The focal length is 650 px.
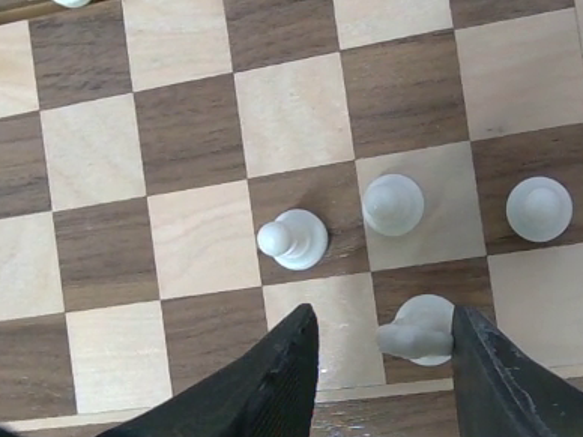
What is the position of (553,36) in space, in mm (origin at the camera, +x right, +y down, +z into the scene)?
(66, -46, 158)

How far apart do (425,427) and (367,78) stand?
3.66 inches

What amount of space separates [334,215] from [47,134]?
0.090 metres

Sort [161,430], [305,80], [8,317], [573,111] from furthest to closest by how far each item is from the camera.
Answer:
[8,317]
[305,80]
[573,111]
[161,430]

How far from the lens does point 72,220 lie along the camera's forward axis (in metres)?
0.200

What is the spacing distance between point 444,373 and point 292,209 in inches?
2.29

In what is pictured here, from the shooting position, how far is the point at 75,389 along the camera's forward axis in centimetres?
19.8

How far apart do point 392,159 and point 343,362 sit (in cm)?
5.5

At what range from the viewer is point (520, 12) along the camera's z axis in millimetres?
161

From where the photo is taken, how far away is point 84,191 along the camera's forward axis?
0.652 ft

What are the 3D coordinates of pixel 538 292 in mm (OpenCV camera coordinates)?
(62, 18, 156)

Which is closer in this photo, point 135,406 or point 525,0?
point 525,0

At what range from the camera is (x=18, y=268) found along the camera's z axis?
0.672 feet

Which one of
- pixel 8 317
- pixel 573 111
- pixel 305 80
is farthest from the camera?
pixel 8 317

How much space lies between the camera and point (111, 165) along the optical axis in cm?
19.6

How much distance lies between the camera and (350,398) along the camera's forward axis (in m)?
0.171

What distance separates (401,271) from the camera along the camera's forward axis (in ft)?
0.551

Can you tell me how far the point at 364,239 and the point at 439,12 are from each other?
6.2cm

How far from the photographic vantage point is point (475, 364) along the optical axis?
104 mm

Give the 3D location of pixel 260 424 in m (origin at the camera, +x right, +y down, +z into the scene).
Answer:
(-0.004, 0.027, 0.085)

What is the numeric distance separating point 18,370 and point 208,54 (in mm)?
108

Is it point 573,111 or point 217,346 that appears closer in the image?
point 573,111

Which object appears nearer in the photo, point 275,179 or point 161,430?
point 161,430
